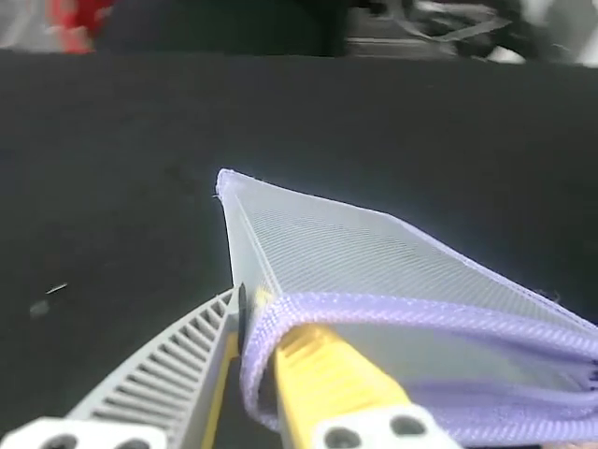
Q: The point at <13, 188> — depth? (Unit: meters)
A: ~0.322 meters
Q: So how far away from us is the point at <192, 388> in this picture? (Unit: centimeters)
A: ~8.7 centimeters
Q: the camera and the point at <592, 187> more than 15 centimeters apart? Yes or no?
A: yes
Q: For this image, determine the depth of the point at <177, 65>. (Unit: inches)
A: ~14.9 inches
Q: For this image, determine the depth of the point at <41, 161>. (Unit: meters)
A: ~0.333 meters
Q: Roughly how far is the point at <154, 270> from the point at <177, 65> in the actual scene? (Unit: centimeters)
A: ~19.2 centimeters
